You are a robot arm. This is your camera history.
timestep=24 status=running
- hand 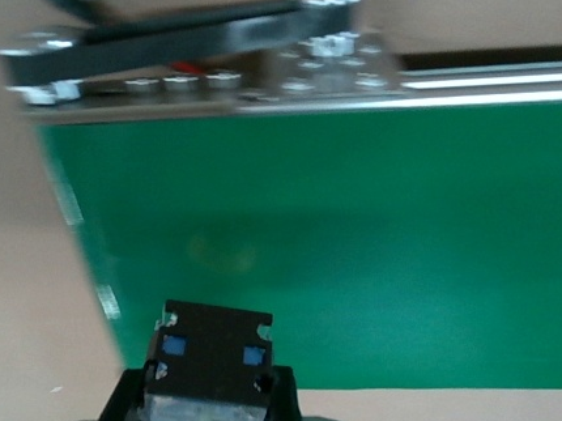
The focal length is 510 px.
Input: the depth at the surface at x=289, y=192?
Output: 18.6 cm or so.
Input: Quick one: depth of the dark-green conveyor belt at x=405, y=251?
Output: Estimated at 19.9 cm.
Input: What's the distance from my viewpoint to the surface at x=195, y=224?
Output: Looks like 19.7 cm.
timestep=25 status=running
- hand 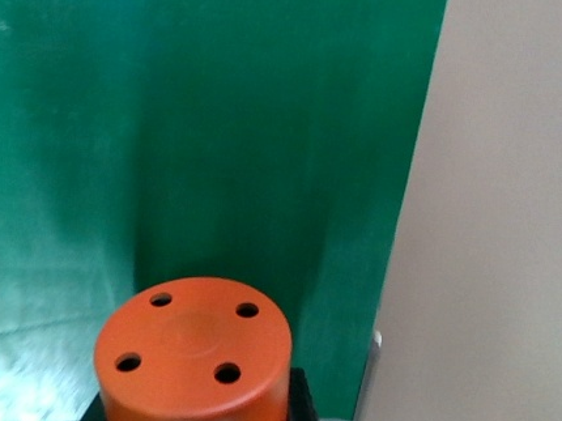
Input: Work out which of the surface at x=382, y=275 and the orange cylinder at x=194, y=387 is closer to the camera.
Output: The orange cylinder at x=194, y=387 is closest.
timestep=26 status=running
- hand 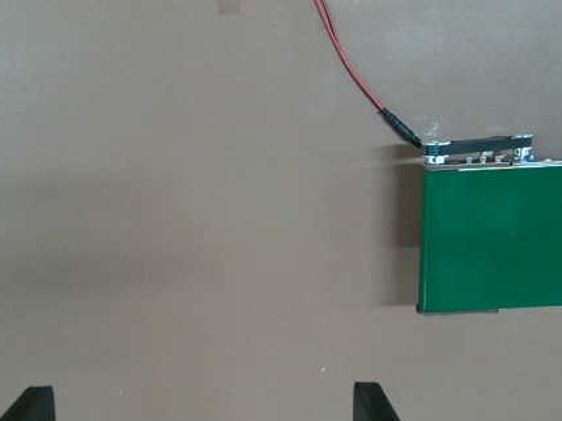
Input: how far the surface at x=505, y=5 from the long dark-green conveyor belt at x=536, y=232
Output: I get 23.5 cm.
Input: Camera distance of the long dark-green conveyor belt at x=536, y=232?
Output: Around 52.4 cm.
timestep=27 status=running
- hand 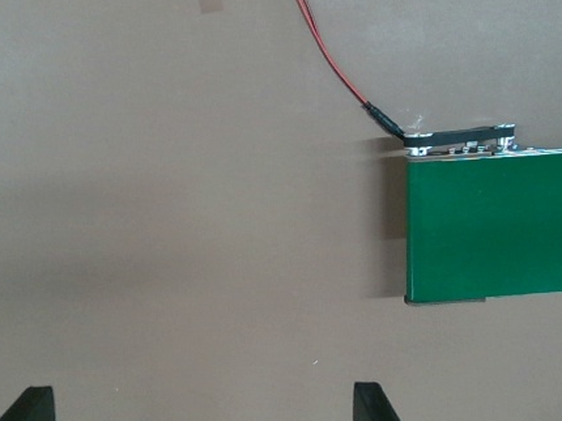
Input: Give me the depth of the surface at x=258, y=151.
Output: The camera is 56.1 cm from the surface at x=258, y=151.
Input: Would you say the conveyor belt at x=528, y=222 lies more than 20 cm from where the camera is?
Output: Yep
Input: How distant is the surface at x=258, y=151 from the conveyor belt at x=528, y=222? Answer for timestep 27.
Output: Best guess: 28.7 cm.
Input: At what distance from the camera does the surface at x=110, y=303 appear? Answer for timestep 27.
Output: 58.8 cm or so.
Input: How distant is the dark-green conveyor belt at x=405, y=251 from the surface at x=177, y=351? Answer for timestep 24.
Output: Roughly 9.9 cm in a straight line.
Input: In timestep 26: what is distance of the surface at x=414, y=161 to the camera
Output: It's 57.0 cm away.
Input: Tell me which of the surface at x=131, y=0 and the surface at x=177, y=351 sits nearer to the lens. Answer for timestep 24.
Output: The surface at x=177, y=351 is closer to the camera.
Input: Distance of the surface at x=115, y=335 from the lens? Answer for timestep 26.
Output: The depth is 59.0 cm.
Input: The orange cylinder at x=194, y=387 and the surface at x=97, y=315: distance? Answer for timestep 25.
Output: Estimated: 7.0 cm.
